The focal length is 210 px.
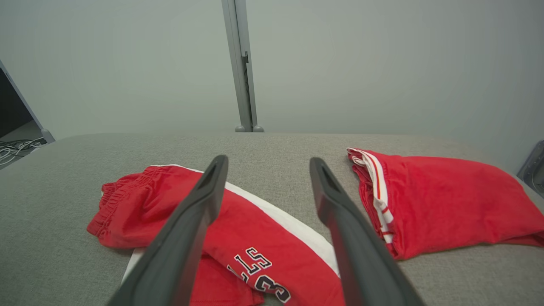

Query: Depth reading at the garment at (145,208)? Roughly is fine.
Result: Depth: 242 millimeters.
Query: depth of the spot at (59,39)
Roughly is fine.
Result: I'd estimate 714 millimeters.
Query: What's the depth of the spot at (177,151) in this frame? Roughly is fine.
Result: About 423 millimeters from the camera.
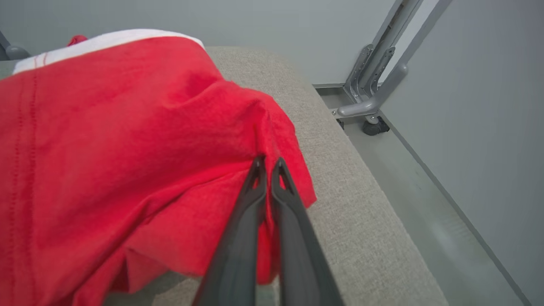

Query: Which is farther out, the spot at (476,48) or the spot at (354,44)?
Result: The spot at (354,44), it's more distant.
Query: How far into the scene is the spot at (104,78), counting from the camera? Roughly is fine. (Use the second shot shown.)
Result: The depth is 111 millimeters.
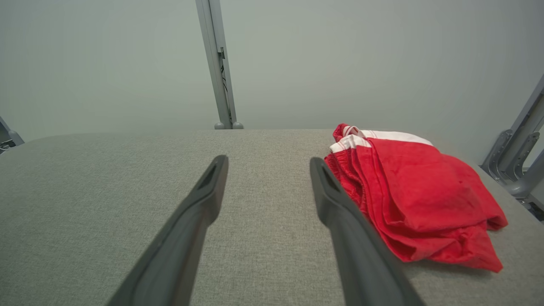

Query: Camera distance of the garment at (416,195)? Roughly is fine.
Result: Around 211 millimeters.
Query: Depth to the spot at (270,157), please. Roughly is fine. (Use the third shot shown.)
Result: That's 374 millimeters.
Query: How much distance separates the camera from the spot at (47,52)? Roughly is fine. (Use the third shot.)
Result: Somewhere near 681 millimeters.
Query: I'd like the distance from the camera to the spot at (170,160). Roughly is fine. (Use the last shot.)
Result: About 379 millimeters from the camera.
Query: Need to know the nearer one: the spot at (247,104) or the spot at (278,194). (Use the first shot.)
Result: Looks like the spot at (278,194).
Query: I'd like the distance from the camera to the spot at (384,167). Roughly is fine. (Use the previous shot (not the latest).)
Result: Approximately 643 millimeters.
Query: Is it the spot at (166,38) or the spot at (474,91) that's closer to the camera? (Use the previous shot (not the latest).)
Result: The spot at (166,38), by the look of it.
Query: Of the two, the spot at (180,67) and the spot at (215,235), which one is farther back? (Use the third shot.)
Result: The spot at (180,67) is the more distant one.
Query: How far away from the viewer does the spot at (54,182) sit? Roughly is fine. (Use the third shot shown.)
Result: Around 348 millimeters.
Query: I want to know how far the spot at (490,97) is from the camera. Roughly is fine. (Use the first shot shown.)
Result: I'd say 588 millimeters.
